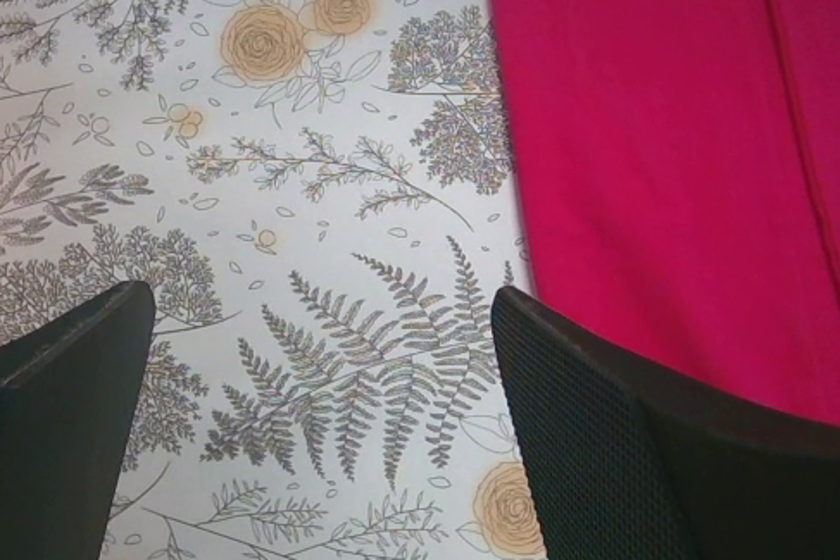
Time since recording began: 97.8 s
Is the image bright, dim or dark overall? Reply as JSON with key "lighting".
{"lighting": "dim"}
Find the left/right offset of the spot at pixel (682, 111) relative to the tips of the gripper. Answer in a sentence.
For the fingers to line up with the spot at pixel (682, 111), the hand should shift 16.2 centimetres right.
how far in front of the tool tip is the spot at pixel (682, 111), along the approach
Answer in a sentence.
For the fingertips to be even with the spot at pixel (682, 111), the arm must advance 15.1 centimetres.
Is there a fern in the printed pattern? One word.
Yes
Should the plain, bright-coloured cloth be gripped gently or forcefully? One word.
Gently
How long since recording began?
97.8 seconds
